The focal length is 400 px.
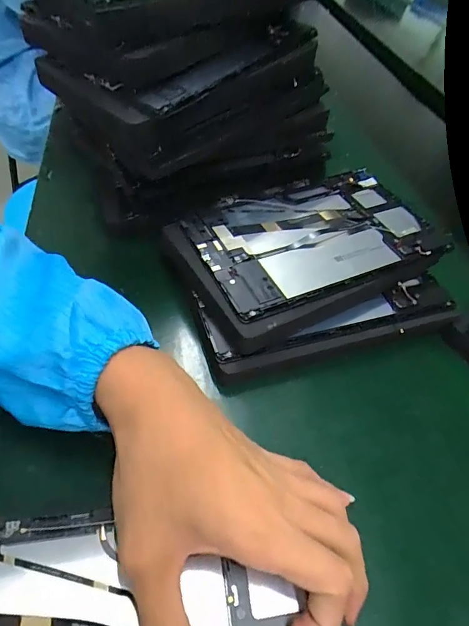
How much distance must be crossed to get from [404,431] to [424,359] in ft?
0.226

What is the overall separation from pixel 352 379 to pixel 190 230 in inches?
7.82

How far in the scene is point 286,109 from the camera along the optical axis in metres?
0.436

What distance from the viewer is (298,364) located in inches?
13.14

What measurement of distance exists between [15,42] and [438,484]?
50.19 inches

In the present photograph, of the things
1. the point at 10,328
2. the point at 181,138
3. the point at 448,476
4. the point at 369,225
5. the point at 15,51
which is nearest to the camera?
the point at 10,328

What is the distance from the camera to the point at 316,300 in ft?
1.101

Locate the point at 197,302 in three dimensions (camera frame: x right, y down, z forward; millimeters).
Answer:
(-33, -10, 351)

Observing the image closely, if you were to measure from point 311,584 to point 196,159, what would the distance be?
0.355 m

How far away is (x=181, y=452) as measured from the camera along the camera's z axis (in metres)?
0.202

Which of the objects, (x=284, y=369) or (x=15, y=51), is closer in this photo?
(x=284, y=369)

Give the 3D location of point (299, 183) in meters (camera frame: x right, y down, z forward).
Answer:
(0.072, -0.143, 0.440)

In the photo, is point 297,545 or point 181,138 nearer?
point 297,545

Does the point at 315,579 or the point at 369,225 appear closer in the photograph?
the point at 315,579

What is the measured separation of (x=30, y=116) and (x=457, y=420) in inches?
48.15

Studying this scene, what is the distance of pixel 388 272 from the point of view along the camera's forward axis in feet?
1.207

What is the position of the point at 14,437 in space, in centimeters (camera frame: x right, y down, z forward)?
(-15.6, 8.9, 28.2)

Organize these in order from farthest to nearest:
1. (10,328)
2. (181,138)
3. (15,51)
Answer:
(15,51)
(181,138)
(10,328)

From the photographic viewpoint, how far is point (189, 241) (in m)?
0.368

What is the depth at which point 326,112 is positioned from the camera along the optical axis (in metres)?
0.466

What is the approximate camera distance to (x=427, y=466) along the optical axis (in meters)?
0.312

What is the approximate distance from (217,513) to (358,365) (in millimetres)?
194

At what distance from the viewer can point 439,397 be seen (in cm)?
33.8
